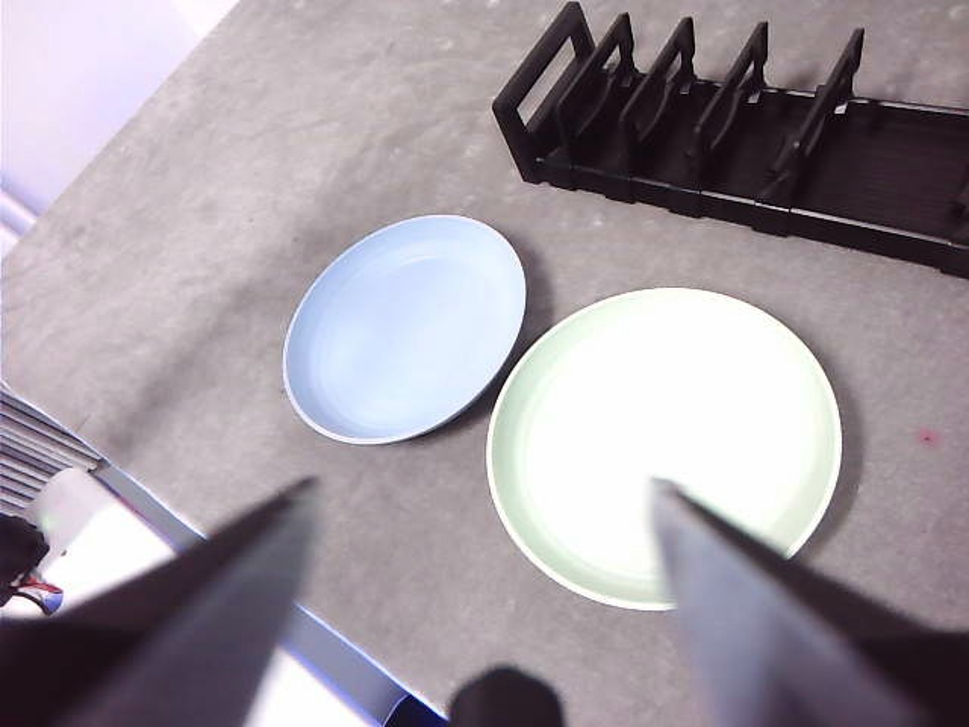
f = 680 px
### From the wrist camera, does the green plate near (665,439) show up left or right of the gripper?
right

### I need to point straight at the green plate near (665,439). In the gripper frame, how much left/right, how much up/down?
4.1 inches right and 4.8 inches down

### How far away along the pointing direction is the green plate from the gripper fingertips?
10.0 inches

